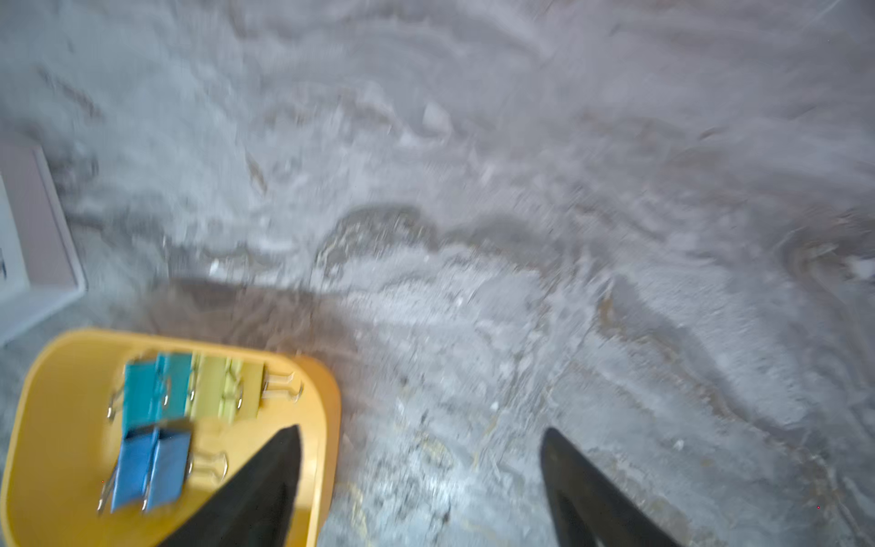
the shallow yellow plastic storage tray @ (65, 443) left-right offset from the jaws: Left: 12.3 inches.
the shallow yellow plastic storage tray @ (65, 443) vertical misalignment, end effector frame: Down: 6.2 inches.
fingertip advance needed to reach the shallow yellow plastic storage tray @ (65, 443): 4.3 inches.
